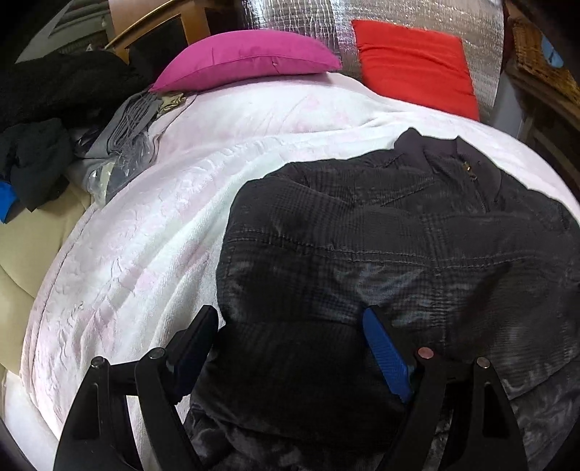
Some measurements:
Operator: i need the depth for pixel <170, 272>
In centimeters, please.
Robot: 18.2
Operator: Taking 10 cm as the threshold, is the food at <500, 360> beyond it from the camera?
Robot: Not visible.
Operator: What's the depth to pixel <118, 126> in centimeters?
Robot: 30.6
